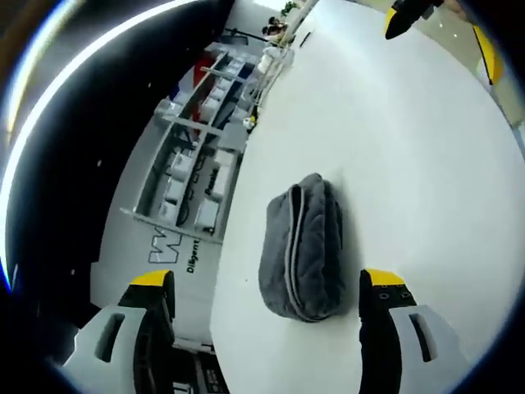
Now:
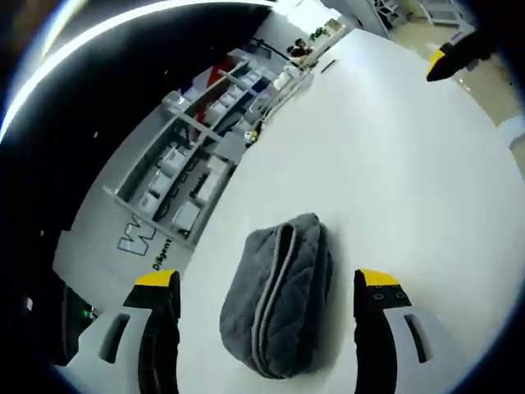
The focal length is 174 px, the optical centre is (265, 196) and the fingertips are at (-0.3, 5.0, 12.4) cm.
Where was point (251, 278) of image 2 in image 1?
[276, 236]
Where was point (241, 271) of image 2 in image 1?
[268, 234]
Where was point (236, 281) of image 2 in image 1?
[266, 243]
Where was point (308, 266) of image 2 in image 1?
[319, 214]
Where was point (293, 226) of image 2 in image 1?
[300, 186]
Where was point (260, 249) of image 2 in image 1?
[279, 212]
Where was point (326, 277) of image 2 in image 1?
[337, 222]
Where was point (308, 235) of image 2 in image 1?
[315, 191]
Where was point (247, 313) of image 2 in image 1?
[279, 265]
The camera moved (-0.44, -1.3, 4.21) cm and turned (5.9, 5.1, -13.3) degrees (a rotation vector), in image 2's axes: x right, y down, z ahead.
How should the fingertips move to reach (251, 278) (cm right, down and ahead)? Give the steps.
In image 1: (276, 236)
Lens distortion: too large to triangulate
Estimated depth ≈ 16.7 cm
Right of the camera ≈ -1.5 cm
Down from the camera ≈ 8.6 cm
Offset = (right, down, depth) - fingertips = (-1.5, 8.6, 16.7) - (-0.3, 5.0, 12.4) = (-1.2, 3.6, 4.3) cm
Would the fingertips close on that exact spot? no
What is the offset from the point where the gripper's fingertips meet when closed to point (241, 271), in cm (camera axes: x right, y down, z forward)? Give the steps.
In image 1: (268, 234)
Lens distortion: too large to triangulate
Estimated depth ≈ 19.8 cm
Right of the camera ≈ -3.0 cm
Down from the camera ≈ 9.2 cm
Offset = (right, down, depth) - fingertips = (-3.0, 9.2, 19.8) - (-0.3, 5.0, 12.4) = (-2.7, 4.2, 7.4) cm
Would the fingertips close on that exact spot? no
